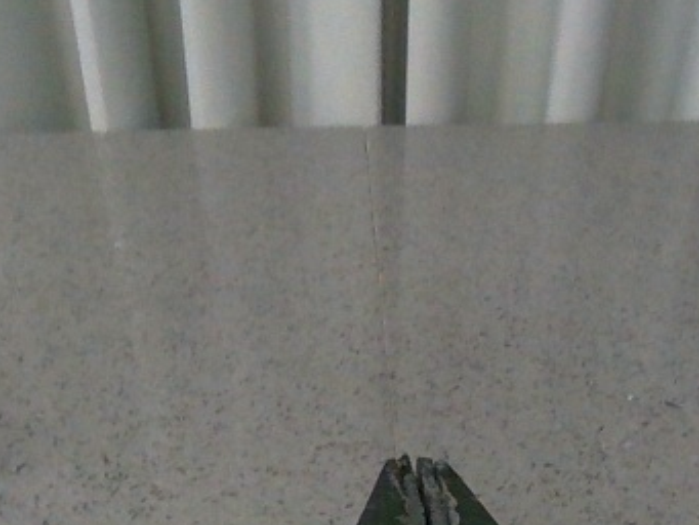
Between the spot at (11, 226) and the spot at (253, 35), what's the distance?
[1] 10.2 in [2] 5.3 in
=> [1]
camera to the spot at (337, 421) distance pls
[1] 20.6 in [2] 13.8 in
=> [2]
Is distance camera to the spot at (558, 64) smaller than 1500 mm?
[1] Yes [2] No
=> [1]
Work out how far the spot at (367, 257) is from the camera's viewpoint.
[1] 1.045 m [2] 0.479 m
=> [2]
